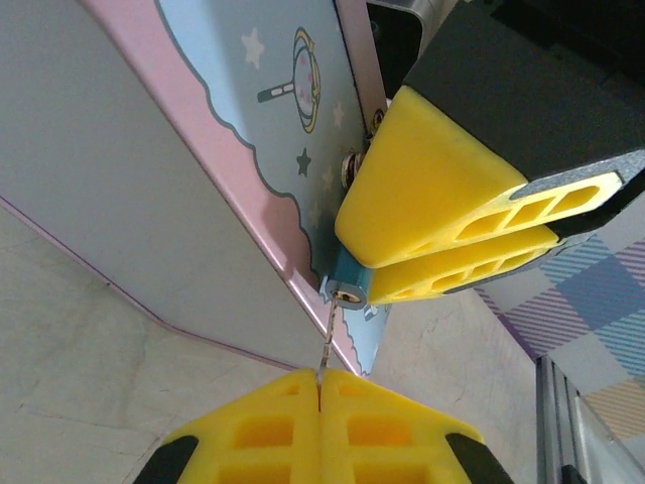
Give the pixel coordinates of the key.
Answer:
(329,338)

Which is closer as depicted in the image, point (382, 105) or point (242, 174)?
point (242, 174)

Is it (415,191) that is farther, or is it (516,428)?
(516,428)

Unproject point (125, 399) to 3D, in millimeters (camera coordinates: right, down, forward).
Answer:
(-91, 74, 186)

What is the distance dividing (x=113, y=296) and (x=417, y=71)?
19.2 centimetres

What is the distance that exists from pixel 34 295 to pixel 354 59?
0.18 metres

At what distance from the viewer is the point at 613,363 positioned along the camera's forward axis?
58.9 cm

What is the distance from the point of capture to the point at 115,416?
17.9 cm

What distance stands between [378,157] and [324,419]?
0.06 meters

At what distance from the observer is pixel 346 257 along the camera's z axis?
9.7 cm

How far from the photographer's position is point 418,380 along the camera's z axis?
1.156ft

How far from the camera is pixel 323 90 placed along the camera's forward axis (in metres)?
0.10

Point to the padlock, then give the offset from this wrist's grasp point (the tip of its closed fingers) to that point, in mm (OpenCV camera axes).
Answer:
(350,283), offset (7, -25, 3)

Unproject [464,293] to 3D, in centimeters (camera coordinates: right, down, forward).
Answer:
(20.2, 6.9, 54.0)

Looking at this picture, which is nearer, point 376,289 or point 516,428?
point 376,289

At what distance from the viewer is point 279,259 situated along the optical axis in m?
0.10

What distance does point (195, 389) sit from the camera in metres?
0.21

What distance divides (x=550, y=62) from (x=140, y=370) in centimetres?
20.7

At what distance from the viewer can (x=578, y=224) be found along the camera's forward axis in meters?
0.11
